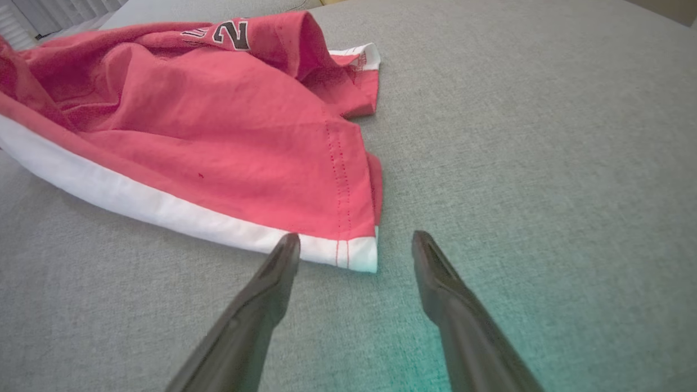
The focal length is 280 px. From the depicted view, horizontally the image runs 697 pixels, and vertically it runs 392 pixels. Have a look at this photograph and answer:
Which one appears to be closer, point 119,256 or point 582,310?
point 582,310

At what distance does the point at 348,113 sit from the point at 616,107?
161 millimetres

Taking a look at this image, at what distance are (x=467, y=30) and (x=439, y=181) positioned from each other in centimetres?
17.0

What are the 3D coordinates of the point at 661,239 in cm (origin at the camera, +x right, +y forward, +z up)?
(13.9, 11.4, -1.9)

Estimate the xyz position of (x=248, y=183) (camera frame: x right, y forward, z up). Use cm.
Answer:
(-5.2, 14.7, 0.7)

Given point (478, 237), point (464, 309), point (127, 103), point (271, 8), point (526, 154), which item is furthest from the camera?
point (271, 8)

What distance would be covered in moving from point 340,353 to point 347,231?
2.04 inches

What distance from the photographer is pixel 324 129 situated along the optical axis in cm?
14.5

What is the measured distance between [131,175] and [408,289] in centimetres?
15.3

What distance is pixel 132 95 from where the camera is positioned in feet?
0.583

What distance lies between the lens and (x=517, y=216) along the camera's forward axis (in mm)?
130

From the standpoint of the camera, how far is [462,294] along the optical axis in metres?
0.074

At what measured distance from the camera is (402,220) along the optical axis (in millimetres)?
137

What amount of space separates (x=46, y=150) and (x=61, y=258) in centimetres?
6.3

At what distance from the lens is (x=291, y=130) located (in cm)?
14.8

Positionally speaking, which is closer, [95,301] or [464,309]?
[464,309]

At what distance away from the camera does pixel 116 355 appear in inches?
4.68

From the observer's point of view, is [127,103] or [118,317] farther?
[127,103]

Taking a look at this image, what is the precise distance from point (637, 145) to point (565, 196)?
0.189ft

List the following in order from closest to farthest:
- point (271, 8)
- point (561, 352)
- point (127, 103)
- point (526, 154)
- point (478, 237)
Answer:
point (561, 352) < point (478, 237) < point (526, 154) < point (127, 103) < point (271, 8)

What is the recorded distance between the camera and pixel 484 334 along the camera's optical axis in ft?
0.205

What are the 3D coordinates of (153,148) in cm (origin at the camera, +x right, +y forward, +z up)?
(-11.3, 16.2, 2.7)

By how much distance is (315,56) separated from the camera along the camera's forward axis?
18.2 centimetres
